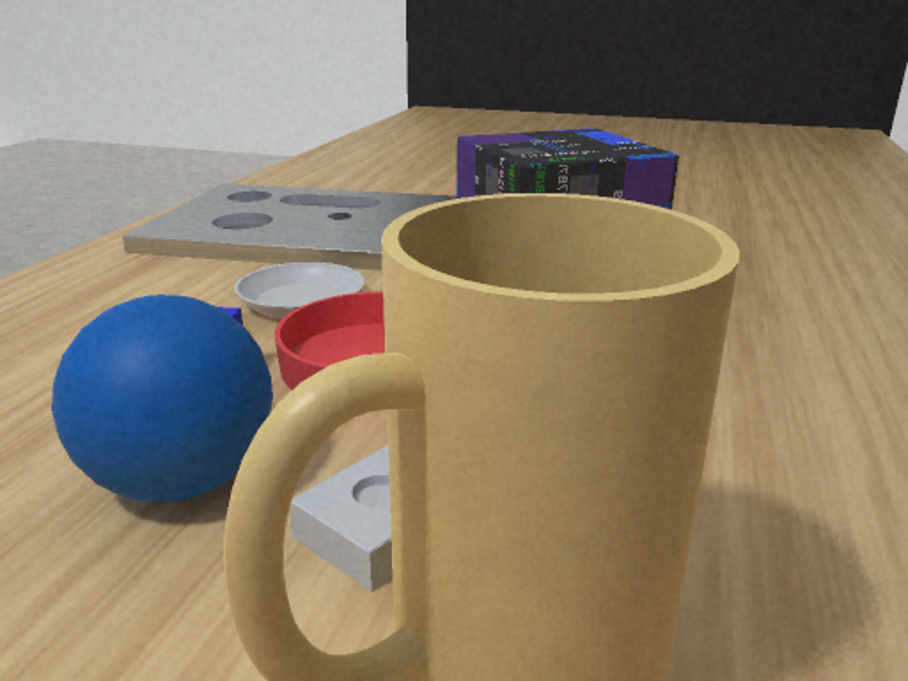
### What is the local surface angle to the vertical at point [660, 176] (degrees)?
0 deg

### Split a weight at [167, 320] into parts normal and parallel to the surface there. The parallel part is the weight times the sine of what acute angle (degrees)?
20 deg

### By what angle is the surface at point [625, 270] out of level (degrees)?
90 deg

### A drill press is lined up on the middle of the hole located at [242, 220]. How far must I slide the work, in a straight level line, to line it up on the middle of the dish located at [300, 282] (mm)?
132 millimeters

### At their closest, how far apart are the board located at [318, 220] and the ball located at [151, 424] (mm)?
190 millimeters

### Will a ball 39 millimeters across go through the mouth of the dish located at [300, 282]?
yes

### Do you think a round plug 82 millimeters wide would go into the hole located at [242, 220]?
no

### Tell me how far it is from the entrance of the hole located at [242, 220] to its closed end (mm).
8 millimeters

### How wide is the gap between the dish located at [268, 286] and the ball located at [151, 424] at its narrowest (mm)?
99 millimeters

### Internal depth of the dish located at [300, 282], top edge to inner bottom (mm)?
9 millimeters

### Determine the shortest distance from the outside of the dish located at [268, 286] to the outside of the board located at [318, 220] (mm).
26 millimeters

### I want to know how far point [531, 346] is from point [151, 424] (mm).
141 millimeters

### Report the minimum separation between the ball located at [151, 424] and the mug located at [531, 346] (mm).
71 millimeters

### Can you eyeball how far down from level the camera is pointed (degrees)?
25 deg

